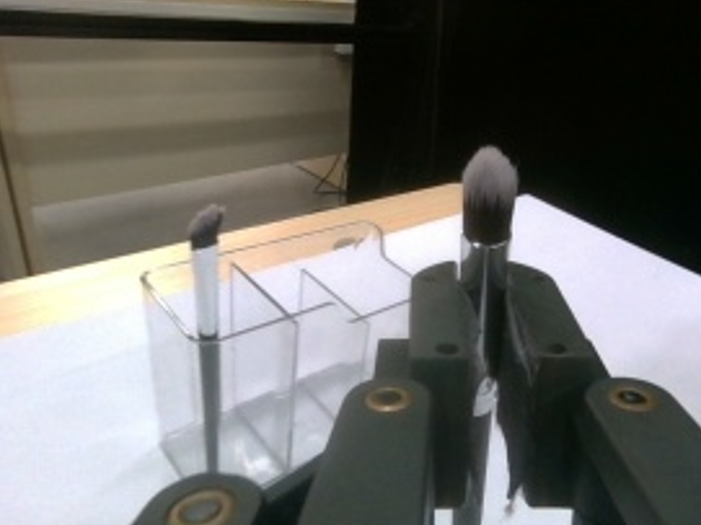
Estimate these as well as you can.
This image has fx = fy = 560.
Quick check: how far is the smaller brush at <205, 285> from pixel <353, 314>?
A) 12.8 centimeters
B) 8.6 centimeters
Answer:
B
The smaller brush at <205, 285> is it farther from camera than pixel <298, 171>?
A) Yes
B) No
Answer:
B
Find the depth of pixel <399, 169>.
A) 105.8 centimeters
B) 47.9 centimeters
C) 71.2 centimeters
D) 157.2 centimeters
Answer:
D
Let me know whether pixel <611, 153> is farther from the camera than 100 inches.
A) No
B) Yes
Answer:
A
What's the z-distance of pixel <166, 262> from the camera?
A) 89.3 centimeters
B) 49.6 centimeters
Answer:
B
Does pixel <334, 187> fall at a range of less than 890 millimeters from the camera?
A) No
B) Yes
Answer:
A
